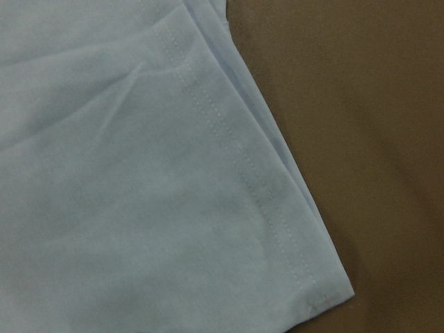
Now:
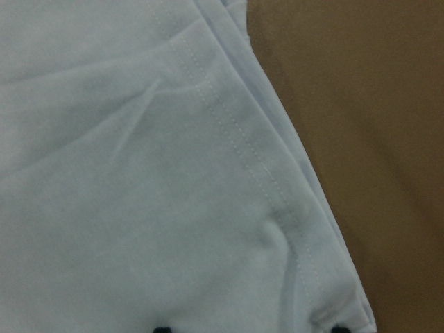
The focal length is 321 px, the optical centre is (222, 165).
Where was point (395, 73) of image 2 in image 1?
[368, 56]
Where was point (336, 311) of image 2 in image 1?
[304, 282]
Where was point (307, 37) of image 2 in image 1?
[284, 22]
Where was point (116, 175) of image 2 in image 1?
[100, 151]
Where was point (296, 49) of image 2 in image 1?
[273, 33]
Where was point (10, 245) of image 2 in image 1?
[3, 215]
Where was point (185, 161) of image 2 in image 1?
[165, 139]
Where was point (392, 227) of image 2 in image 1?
[360, 203]
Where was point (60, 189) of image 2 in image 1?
[49, 163]
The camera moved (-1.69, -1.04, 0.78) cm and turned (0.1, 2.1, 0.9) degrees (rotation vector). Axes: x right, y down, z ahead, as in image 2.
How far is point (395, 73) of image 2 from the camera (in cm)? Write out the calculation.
Match in image 1: (368, 56)
Lens distortion: small
With the camera's turn undone = (368, 56) rotated by (-0.1, -2.1, -0.9) degrees = (352, 56)
Parallax in x = 352 - 395 = -43 px
Pixels from centre = 352 - 222 = 130 px
Depth = (focal length * move right - pixels from centre * move ahead) / parallax = (321 * (-1.69) - 130 * 0.78) / (-43) = (-542.49 - 101.4) / (-43) = -643.89 / (-43) = 15.0 cm
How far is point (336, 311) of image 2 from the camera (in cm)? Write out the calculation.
Match in image 1: (304, 282)
Lens distortion: small
With the camera's turn undone = (304, 282) rotated by (-0.1, -2.1, -0.9) degrees = (293, 280)
Parallax in x = 293 - 336 = -43 px
Pixels from centre = 293 - 222 = 71 px
Depth = (focal length * move right - pixels from centre * move ahead) / parallax = (321 * (-1.69) - 71 * 0.78) / (-43) = (-542.49 - 55.38) / (-43) = -597.87 / (-43) = 13.9 cm
